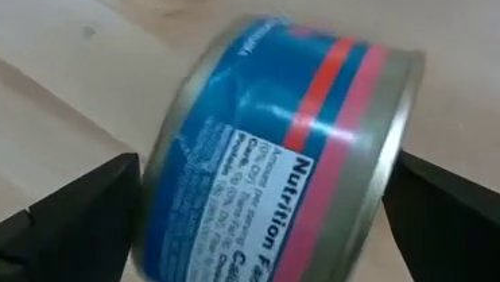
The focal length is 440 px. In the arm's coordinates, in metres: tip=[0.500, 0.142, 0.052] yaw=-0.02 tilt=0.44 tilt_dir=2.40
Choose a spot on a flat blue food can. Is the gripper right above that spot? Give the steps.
Flat blue food can: at (270, 197)
Going straight down, the gripper lands at: (270, 175)
Offset right in the image ≈ 0.008 m
Offset up in the image ≈ 0.003 m
Image right, in the arm's axes = (cos(yaw), sin(yaw)) = (cos(-0.02), sin(-0.02)) = (1.000, -0.020)
Image up, in the arm's axes = (-sin(yaw), cos(yaw)) = (0.020, 1.000)
Move = offset right · image right + offset up · image up = 0.008 · (1.000, -0.020) + 0.003 · (0.020, 1.000) = (0.008, 0.003) m
Target = tip + move = (0.500, 0.142) + (0.008, 0.003) = (0.508, 0.145) m
Length of the move = √(0.008² + 0.003²) = 0.009 m
Lined up (within 0.02 m)? 0.009 < 0.02, so yes
